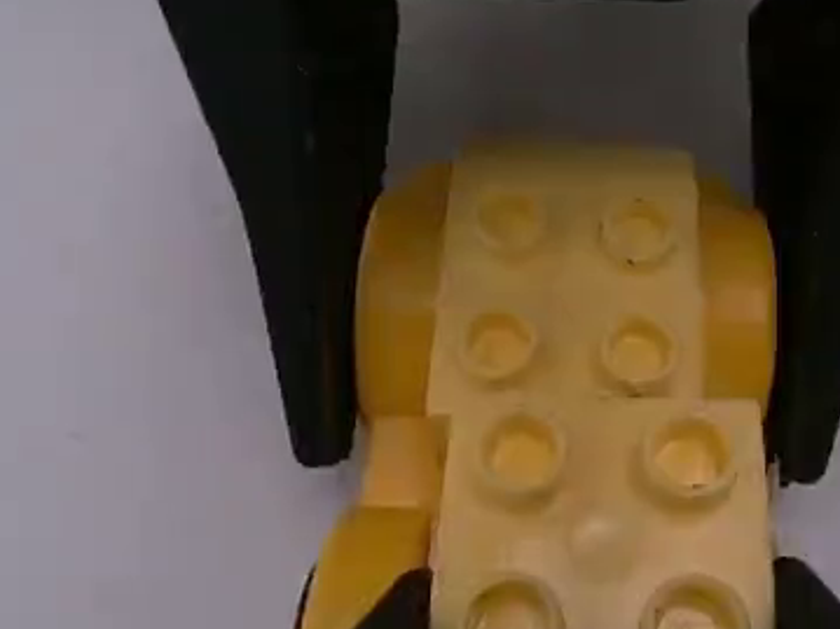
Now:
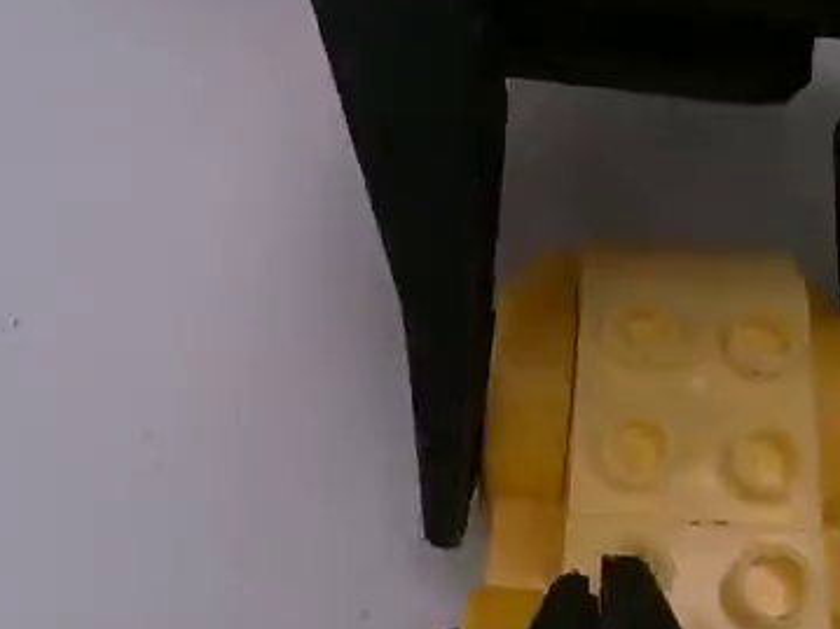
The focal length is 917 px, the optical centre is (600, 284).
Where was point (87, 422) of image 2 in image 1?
[27, 413]
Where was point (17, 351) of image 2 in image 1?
out of view
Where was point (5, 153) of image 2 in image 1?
out of view
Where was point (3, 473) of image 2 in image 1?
out of view
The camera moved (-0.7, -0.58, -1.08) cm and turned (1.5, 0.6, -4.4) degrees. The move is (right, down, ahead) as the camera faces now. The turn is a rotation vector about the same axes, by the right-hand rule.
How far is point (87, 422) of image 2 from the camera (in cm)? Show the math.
Match in image 1: (27, 413)
Lens distortion: small
Corrected for the turn = (27, 413) rotated by (-1.5, -0.6, 4.4) degrees = (2, 393)
Disparity in x = 2 - 87 = -85 px
Pixels from centre = 2 - 600 = -598 px
Depth = (focal length * move right - pixels from centre * move ahead) / disparity = (917 * (-0.7) - (-598) * (-1.08)) / (-85) = (-641.9 - 645.84) / (-85) = -1287.74 / (-85) = 15.1 cm
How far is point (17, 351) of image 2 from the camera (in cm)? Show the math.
Match in image 1: out of view, so can't triangulate
Depth by eye ≈ 15.3 cm
